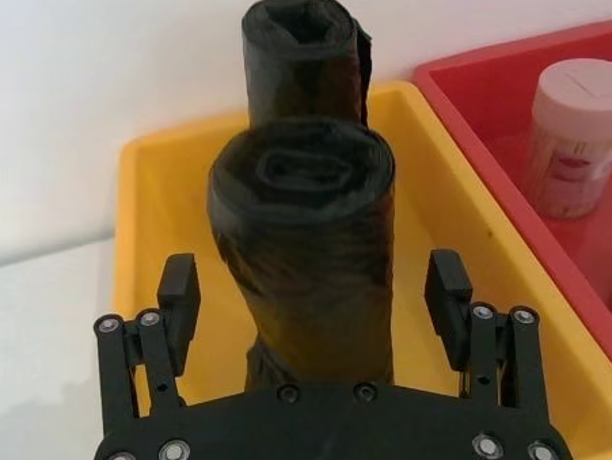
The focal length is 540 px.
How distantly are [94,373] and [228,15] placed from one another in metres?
0.214

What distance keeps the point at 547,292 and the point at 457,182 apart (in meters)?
0.075

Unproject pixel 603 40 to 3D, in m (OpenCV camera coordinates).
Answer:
(0.194, -0.124, 0.347)

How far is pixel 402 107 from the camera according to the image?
1.079ft

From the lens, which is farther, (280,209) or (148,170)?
(148,170)

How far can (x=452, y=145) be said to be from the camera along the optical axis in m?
0.283

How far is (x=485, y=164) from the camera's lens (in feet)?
0.884

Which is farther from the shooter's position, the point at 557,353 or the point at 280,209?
the point at 557,353

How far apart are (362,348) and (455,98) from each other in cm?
23.8

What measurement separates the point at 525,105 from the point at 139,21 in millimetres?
254

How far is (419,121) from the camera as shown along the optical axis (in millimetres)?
303

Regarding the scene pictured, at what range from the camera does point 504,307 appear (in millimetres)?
243

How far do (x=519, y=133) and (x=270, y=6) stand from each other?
23.8cm

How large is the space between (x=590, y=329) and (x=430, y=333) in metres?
0.094

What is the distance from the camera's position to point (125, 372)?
139 millimetres

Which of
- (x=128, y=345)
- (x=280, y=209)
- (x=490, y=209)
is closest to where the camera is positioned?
(x=280, y=209)

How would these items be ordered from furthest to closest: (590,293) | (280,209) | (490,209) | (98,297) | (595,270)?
(98,297) > (595,270) > (490,209) > (590,293) > (280,209)

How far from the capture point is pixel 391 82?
0.335 m

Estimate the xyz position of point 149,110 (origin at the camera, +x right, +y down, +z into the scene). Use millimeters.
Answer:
(-92, -71, 313)

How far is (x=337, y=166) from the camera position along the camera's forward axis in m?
0.135

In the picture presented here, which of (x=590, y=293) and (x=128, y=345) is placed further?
(x=590, y=293)

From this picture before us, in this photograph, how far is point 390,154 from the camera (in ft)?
0.442

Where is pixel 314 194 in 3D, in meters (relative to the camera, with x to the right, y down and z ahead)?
(0.002, -0.008, 0.128)
